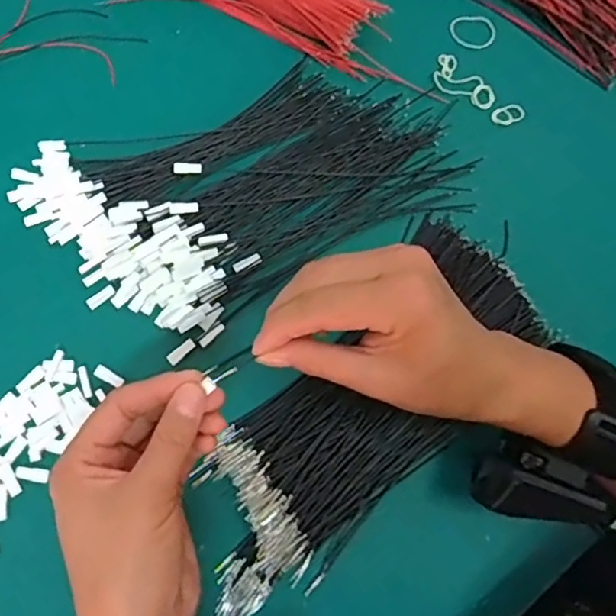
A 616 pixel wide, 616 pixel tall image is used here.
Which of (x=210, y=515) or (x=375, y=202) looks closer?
(x=210, y=515)

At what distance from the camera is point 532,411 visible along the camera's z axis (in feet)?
1.06

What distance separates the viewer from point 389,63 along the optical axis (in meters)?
0.46

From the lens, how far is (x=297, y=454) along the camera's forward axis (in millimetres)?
373

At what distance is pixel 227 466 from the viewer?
38.3 centimetres

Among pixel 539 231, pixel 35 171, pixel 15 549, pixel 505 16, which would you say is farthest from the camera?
pixel 539 231

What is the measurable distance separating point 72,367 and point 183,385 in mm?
116

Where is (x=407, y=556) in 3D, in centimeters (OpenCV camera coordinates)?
(5.7, 14.6, 41.3)

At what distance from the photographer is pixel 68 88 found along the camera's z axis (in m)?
0.43

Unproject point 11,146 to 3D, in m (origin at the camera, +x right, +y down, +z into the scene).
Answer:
(-0.219, -0.119, 0.414)

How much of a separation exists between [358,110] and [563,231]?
33.7 cm

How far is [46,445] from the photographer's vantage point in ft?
1.22

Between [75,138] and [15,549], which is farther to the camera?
[75,138]

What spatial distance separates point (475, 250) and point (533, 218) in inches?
11.68

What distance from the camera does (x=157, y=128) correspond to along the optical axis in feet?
1.42

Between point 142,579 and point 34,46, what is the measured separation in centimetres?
38.6

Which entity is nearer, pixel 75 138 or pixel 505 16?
pixel 75 138

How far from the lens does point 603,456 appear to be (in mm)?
352

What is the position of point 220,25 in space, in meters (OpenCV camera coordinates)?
(-0.071, -0.232, 0.462)

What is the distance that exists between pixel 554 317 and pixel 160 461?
1.962 ft

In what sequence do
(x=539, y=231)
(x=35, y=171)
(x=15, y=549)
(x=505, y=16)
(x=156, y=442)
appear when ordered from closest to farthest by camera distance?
(x=156, y=442)
(x=15, y=549)
(x=35, y=171)
(x=505, y=16)
(x=539, y=231)

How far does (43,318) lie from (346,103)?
0.27 m

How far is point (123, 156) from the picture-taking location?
16.65 inches
